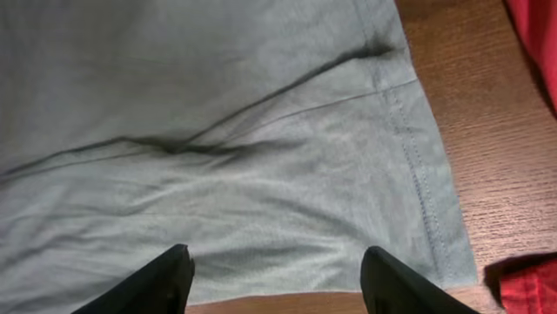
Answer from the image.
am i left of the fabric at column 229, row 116 No.
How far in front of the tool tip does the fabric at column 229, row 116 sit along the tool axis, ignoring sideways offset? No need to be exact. 11 centimetres.
